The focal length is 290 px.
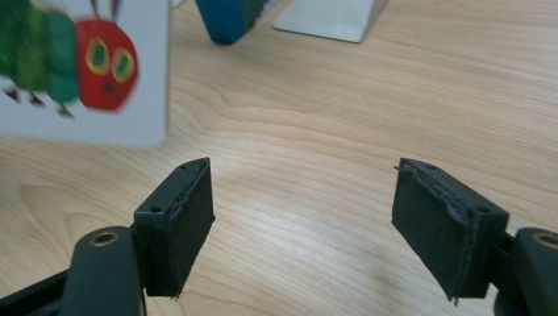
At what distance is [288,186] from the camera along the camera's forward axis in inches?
6.40

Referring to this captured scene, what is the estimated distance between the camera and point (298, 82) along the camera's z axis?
0.209m

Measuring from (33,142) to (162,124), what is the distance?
160 mm

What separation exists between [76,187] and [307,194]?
0.505 feet

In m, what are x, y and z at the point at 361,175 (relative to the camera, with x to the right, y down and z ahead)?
(0.046, 0.010, 0.158)

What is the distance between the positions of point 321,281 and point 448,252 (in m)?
0.073

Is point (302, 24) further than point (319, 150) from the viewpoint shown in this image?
Yes

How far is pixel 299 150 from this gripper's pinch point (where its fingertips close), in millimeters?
63

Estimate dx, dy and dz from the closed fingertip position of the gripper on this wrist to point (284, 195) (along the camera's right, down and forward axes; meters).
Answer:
(-0.005, 0.015, 0.047)

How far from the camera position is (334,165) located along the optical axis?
0.540ft

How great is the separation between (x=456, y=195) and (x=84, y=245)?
85mm

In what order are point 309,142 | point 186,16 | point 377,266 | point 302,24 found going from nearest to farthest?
point 377,266
point 309,142
point 302,24
point 186,16

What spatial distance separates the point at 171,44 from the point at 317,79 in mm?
154

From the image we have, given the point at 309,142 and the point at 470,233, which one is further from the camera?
the point at 309,142

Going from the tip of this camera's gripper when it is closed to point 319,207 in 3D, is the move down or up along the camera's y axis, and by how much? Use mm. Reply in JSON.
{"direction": "down", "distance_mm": 20}

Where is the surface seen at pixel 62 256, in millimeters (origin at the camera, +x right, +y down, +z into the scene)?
(-123, 56, 162)

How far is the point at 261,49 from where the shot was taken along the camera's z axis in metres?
0.241

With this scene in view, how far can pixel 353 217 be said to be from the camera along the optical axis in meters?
0.145

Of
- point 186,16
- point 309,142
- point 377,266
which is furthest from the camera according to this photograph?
point 186,16

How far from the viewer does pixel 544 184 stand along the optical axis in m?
0.137

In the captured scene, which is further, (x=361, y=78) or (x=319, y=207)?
(x=361, y=78)

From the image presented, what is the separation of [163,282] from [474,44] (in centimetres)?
23.7

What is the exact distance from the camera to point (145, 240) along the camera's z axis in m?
0.065

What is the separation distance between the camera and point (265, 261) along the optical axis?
141mm

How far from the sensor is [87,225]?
0.561 ft

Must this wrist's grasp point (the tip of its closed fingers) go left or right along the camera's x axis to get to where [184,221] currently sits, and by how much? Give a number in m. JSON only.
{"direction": "left", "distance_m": 0.032}

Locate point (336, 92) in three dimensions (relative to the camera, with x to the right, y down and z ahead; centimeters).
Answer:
(4.0, -4.4, 19.6)
